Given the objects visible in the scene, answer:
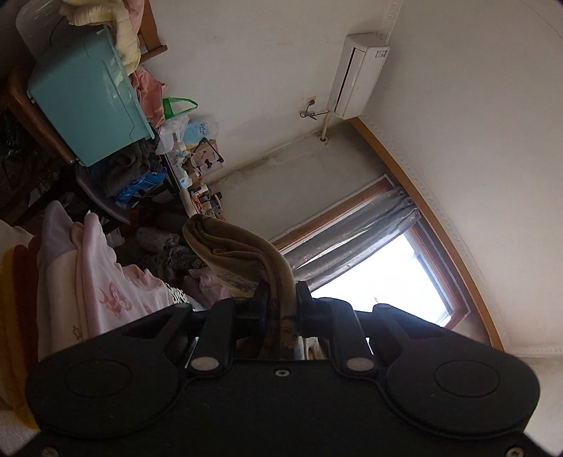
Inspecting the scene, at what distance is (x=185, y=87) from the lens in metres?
1.192

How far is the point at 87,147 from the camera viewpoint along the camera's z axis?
2.172 feet

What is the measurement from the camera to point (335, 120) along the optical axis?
2.389 meters

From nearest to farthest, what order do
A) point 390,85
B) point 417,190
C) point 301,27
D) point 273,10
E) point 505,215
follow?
point 273,10 < point 301,27 < point 505,215 < point 390,85 < point 417,190

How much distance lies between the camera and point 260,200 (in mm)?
2174

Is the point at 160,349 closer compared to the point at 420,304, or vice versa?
the point at 160,349

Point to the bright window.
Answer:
(379, 281)

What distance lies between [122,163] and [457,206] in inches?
89.13

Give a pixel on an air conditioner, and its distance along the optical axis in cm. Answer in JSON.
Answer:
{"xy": [355, 73], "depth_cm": 161.7}

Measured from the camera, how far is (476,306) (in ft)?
5.822

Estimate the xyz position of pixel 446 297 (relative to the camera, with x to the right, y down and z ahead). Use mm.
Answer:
(1471, 642, 1969)

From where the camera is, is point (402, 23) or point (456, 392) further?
point (402, 23)

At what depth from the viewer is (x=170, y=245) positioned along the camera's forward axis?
161.1cm

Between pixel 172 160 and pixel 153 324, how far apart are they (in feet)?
4.226

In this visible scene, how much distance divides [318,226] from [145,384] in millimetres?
2075

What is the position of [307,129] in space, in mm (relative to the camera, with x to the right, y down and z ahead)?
(220, -890, 2301)

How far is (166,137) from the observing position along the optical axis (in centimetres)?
101.9

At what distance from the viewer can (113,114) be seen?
632mm

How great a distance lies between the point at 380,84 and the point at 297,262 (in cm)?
163.9
